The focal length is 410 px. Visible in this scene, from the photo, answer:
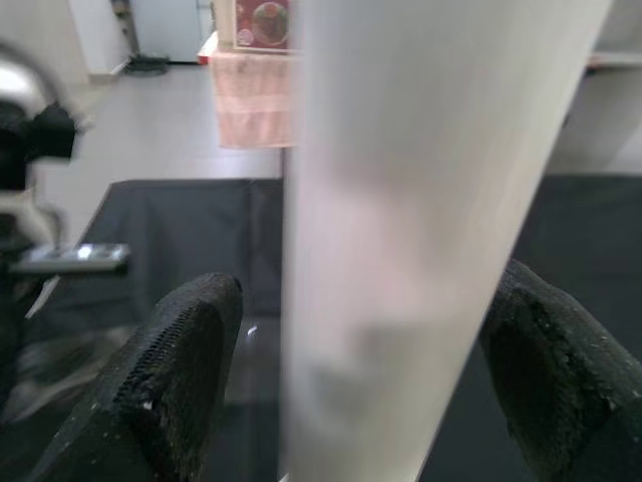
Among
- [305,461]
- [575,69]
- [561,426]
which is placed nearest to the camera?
[575,69]

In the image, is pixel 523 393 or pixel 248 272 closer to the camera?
pixel 523 393

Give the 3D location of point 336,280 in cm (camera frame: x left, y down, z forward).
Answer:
(-0.3, 0.7, 6.4)

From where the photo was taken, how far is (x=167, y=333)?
68mm

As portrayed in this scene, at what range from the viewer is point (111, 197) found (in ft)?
1.304

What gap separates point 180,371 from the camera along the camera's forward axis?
0.066 meters

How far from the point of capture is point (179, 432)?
0.209 feet

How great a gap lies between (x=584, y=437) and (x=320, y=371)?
41mm

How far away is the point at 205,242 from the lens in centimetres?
35.2

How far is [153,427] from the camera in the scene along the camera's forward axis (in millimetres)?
59

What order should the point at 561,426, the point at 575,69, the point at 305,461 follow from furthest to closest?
1. the point at 305,461
2. the point at 561,426
3. the point at 575,69

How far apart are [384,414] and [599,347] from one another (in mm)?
37

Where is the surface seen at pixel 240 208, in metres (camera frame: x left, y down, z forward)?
(0.077, -0.027, 0.394)

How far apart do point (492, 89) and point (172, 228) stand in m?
0.358

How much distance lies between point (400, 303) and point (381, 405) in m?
0.024

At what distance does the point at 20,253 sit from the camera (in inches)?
7.40

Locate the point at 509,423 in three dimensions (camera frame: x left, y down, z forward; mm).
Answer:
(-36, 35, 76)

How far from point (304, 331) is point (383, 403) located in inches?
0.79

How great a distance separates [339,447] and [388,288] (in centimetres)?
4.2

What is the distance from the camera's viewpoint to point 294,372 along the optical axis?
2.95 inches

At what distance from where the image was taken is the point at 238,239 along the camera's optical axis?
1.173ft

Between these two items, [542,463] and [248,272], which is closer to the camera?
[542,463]
